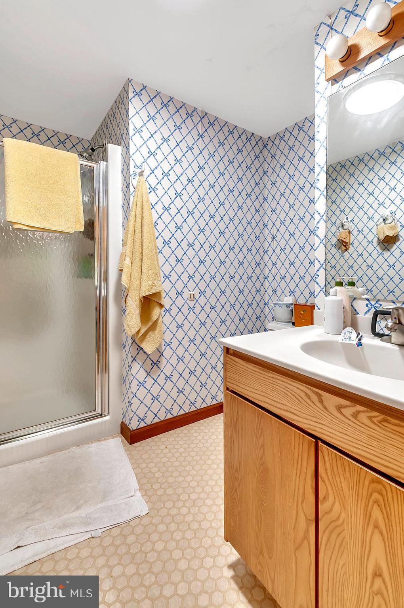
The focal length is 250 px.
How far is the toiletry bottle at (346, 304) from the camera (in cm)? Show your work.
Endpoints: (338, 277), (350, 327)
Actual span ≈ 21.6 cm
Span in pixels = √((350 - 338)² + (327 - 277)²) = 51 px
Depth = focal length × actual span / span in pixels = 250 × 21.6 / 51 = 105.9 cm
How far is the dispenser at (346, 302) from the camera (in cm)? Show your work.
Endpoints: (338, 277), (350, 326)
Actual span ≈ 21.5 cm
Span in pixels = √((350 - 338)² + (326 - 277)²) = 50 px
Depth = focal length × actual span / span in pixels = 250 × 21.5 / 50 = 107.5 cm
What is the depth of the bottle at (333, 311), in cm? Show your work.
Endpoints: (333, 288), (333, 335)
Actual span ≈ 18.9 cm
Span in pixels = 335 - 288 = 47 px
Depth = focal length × actual span / span in pixels = 250 × 18.9 / 47 = 100.5 cm
